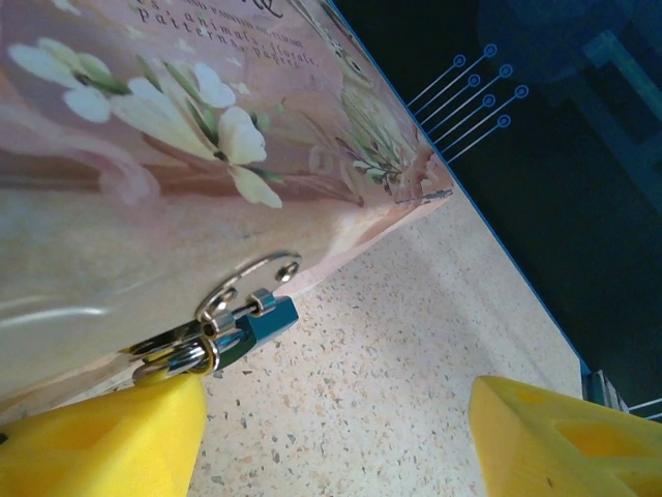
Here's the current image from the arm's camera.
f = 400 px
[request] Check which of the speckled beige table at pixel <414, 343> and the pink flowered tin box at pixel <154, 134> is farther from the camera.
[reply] speckled beige table
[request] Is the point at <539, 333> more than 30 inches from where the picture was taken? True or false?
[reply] False
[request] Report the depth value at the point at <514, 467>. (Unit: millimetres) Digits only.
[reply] 72
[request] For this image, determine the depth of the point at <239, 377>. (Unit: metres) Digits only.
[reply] 0.144
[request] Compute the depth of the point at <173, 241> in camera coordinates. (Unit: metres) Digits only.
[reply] 0.062
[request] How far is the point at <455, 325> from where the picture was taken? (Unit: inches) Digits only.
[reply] 11.8
